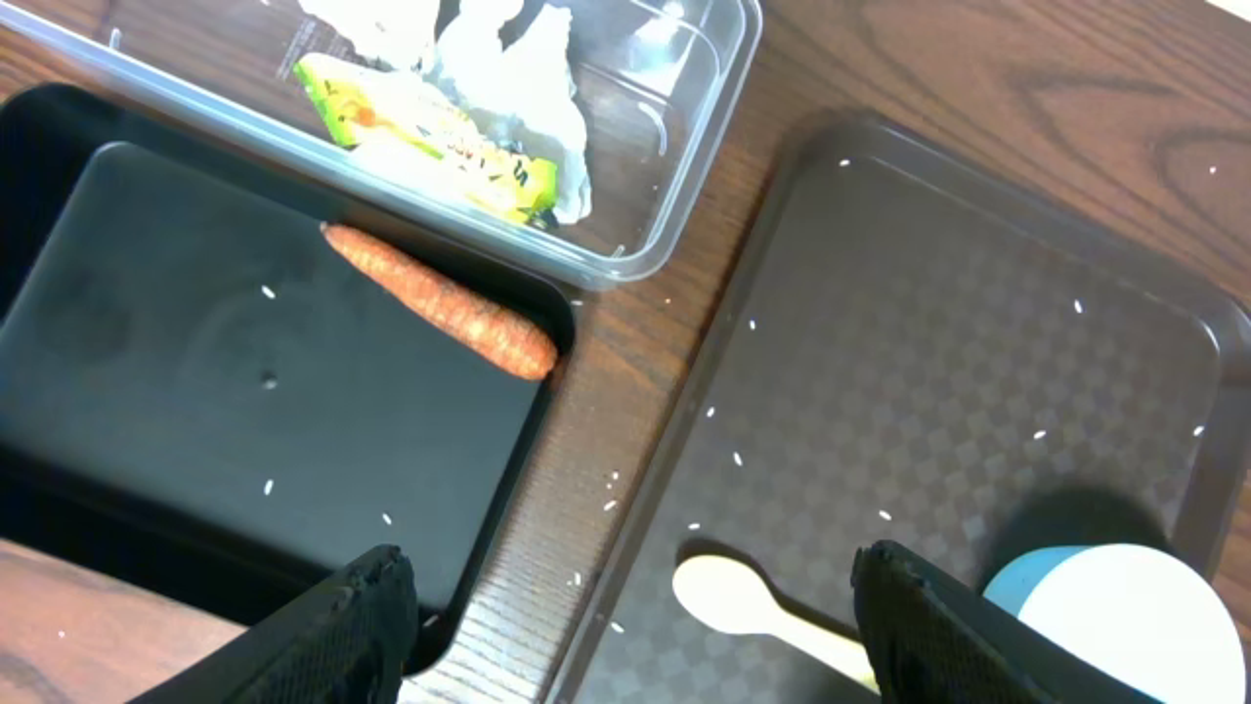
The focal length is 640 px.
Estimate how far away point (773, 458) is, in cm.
33.3
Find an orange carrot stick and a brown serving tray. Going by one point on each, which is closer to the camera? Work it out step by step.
Orange carrot stick: pixel (440, 300), depth ≈ 30.3 cm
Brown serving tray: pixel (919, 372), depth ≈ 34.4 cm
Comparison: 30.3 < 34.4
Closer to the camera: orange carrot stick
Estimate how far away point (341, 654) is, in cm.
7.6
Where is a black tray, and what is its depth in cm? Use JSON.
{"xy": [176, 392], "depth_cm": 30.7}
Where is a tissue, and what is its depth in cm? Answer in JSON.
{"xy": [505, 59], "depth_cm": 30.4}
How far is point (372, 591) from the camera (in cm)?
8.4
